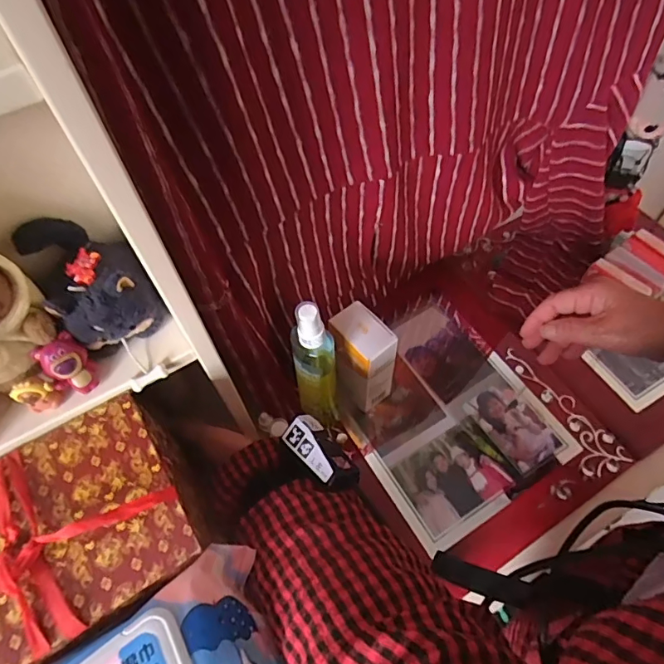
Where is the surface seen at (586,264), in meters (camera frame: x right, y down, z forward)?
(0.346, -0.092, 0.651)

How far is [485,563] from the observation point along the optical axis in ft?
1.52

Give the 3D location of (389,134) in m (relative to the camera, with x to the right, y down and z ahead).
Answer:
(0.050, -0.172, 0.416)

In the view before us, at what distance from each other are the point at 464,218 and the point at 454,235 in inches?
1.13

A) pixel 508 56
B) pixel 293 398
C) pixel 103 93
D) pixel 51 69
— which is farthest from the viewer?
pixel 293 398

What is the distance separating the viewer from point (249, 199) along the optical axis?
38.7 centimetres

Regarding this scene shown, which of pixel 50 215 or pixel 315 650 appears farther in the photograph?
pixel 50 215

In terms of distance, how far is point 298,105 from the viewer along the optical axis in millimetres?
362

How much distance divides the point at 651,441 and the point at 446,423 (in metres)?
0.23

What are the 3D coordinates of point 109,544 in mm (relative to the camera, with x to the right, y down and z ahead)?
(-142, 136, 304)

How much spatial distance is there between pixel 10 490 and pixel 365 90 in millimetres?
386

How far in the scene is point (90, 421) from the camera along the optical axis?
1.135 feet

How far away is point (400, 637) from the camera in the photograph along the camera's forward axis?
0.764ft

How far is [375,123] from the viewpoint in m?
0.40

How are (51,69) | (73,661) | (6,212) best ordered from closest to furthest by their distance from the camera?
1. (51,69)
2. (73,661)
3. (6,212)

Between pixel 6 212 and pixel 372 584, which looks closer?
pixel 372 584

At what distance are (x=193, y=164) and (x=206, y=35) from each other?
3.47 inches

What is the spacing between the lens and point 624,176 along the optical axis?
581mm

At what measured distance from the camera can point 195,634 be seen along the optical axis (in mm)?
267

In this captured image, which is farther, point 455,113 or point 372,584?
point 455,113

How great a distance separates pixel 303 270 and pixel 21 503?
31.3cm

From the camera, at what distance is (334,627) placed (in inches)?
10.13

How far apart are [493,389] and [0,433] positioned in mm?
492
